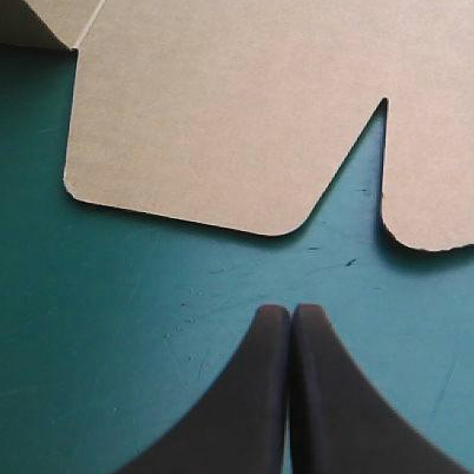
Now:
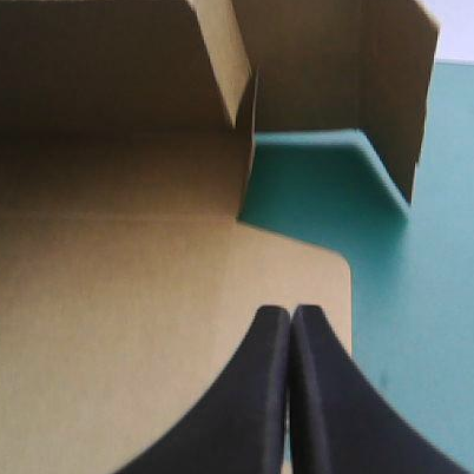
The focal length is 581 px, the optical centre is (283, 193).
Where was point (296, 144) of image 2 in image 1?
out of view
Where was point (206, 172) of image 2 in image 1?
out of view
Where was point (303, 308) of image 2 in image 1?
on the gripper
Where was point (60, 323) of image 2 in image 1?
out of view
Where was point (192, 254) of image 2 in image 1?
out of view
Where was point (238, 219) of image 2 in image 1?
out of view
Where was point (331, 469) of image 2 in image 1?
on the gripper
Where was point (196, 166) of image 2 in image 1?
out of view
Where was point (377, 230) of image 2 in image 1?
out of view
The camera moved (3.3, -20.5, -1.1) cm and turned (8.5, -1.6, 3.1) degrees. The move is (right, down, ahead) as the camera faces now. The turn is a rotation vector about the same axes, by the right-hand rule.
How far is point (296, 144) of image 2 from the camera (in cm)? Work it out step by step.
In image 1: out of view, so can't triangulate
Depth by eye ≈ 54.7 cm
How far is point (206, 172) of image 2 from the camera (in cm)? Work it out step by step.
In image 1: out of view, so can't triangulate
Depth by eye ≈ 52.5 cm
